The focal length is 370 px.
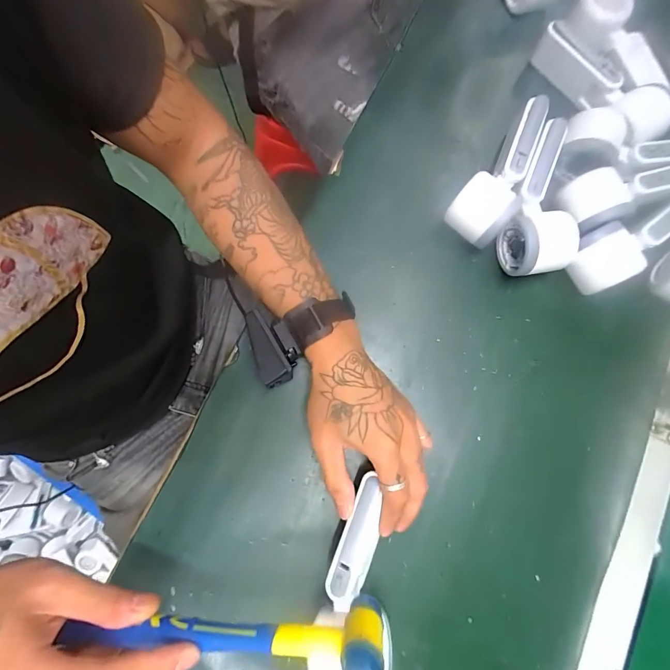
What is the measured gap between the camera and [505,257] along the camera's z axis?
37.5 cm

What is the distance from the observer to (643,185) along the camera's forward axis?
1.189 feet

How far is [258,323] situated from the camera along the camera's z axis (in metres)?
0.336

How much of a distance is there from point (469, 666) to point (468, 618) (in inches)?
1.40

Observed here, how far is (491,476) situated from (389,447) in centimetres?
13.5

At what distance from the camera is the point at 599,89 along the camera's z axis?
0.387 meters

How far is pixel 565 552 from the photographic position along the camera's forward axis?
1.099 ft

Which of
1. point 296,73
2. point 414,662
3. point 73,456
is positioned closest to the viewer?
point 414,662

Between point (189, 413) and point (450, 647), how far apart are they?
36.4 centimetres

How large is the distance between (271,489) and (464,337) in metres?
0.241

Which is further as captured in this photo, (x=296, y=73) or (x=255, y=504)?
(x=296, y=73)

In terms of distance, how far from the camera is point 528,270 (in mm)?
360

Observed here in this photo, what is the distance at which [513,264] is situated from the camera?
369mm

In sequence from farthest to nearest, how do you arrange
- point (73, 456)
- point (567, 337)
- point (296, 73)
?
point (296, 73), point (73, 456), point (567, 337)

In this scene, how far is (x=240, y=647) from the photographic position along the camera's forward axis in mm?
232

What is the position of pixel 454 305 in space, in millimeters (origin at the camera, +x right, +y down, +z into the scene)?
(123, -31, 378)

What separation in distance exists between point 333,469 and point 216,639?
0.429ft

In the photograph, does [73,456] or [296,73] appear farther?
[296,73]

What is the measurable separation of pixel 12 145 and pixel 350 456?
321 mm

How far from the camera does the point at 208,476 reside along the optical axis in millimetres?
349

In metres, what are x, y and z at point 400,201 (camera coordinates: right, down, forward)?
(0.071, -0.145, 0.400)

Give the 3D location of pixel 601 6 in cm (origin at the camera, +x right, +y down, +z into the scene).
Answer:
(27.7, -34.2, 38.3)

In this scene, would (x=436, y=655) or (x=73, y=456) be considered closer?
(x=436, y=655)
